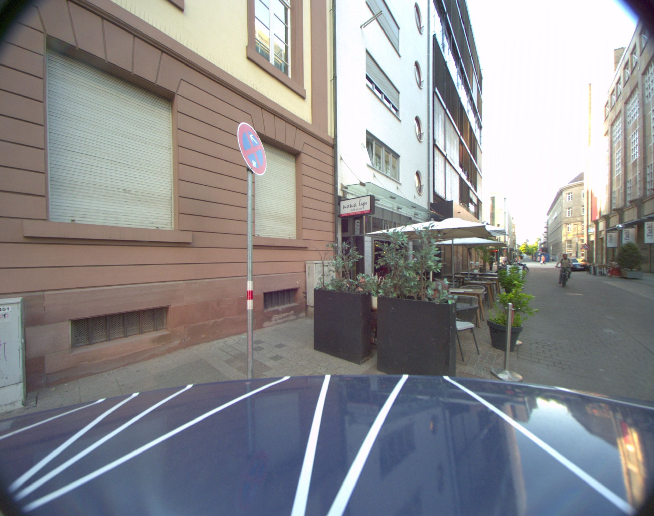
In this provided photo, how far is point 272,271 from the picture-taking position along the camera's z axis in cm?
500

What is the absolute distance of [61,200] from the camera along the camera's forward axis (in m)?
2.87

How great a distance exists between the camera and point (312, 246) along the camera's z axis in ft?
19.5

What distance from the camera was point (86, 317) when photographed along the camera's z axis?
9.27 feet

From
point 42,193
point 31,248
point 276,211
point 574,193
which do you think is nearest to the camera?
point 31,248

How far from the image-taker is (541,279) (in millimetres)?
17202

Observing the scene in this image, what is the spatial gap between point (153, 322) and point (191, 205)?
6.37ft

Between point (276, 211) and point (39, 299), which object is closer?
point (39, 299)

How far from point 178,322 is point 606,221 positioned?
40281 millimetres

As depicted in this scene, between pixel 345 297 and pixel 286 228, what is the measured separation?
2.60m

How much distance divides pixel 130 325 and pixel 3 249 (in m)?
1.52

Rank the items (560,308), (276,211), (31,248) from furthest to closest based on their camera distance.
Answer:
(560,308) → (276,211) → (31,248)

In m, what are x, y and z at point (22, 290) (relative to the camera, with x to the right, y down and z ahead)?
(-3.33, 0.32, 2.51)

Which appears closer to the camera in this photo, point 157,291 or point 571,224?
point 157,291

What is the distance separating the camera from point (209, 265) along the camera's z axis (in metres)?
4.00

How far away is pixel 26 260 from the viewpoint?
8.37ft

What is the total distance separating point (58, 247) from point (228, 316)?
234 cm

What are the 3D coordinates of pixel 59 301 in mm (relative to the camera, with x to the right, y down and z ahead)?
(-3173, 485, 2710)

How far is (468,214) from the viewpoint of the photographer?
2195 cm

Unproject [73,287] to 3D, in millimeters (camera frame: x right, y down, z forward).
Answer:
(-3104, 333, 2797)

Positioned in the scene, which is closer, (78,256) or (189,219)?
(78,256)

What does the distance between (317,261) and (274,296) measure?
5.36 feet

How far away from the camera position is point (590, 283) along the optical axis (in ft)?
46.4
